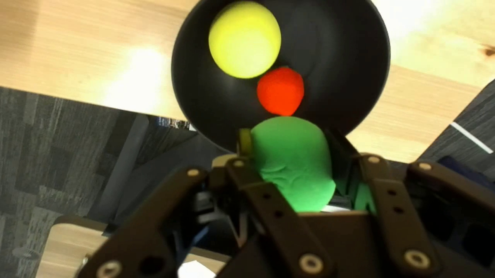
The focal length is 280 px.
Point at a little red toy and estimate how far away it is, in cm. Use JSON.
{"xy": [280, 92], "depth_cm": 26.0}
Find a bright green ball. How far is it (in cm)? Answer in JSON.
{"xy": [293, 170], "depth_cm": 14.9}
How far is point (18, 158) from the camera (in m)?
1.550
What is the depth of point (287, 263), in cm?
6.9
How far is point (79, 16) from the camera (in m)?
0.254
